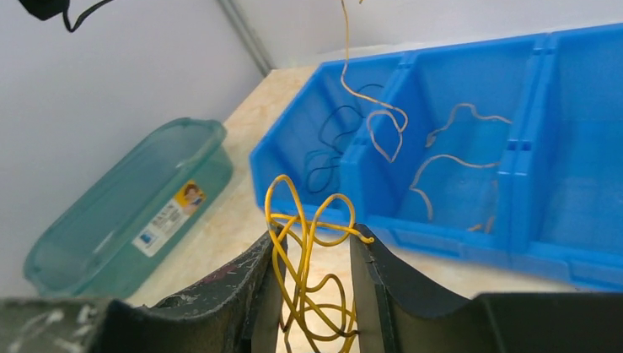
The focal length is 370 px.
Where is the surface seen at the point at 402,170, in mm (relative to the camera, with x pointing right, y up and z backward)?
(110, 8, -435)

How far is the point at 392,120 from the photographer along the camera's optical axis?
411 mm

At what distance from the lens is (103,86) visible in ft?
2.291

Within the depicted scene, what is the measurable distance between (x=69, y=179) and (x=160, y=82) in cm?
25.7

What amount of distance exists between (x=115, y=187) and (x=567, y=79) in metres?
0.742

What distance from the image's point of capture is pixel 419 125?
46.6 centimetres

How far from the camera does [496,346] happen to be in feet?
0.108

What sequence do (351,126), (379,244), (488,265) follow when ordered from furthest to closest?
(351,126)
(488,265)
(379,244)

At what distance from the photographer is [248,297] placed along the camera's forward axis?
0.257ft

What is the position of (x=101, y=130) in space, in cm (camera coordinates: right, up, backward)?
(-39.5, 8.7, -70.4)

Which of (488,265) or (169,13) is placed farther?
(169,13)

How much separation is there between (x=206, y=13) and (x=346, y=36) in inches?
12.75

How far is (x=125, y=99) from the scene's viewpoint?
2.389 ft

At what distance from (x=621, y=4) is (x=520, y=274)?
434 millimetres

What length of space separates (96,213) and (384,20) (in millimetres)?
656

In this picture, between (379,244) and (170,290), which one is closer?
(379,244)

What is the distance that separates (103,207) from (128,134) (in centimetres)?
14.9

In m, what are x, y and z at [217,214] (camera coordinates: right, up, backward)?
(-0.154, -0.062, -0.606)

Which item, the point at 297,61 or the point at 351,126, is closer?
the point at 351,126

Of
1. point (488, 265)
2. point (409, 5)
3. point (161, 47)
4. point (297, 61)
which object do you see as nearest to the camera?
point (488, 265)

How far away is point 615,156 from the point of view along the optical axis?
1.179 feet

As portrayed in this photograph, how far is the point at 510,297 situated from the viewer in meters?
0.033

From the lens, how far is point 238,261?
4.03 inches
